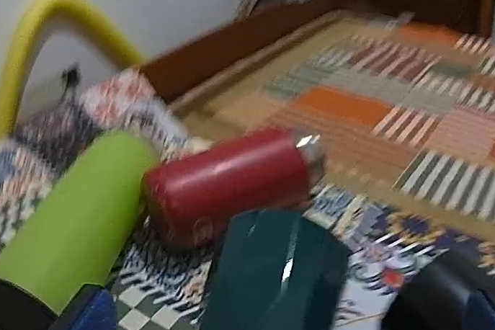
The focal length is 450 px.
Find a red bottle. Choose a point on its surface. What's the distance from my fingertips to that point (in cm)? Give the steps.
Where the fingertips would meet: pixel (291, 295), depth: about 12.9 cm
Red bottle: pixel (274, 167), depth: about 30.2 cm
Forward = object depth - fingertip depth = 30.2 - 12.9 = 17.3 cm
Right of the fingertips: about -1.0 cm
Down from the fingertips: about -4.0 cm
Straight-line distance = sqrt(forward^2 + right^2 + down^2) = sqrt(17.3^2 + (-1.0)^2 + (-4.0)^2) = 17.8 cm
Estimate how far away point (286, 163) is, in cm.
30.5
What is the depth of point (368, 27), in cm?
126.7
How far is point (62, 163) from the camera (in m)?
0.561
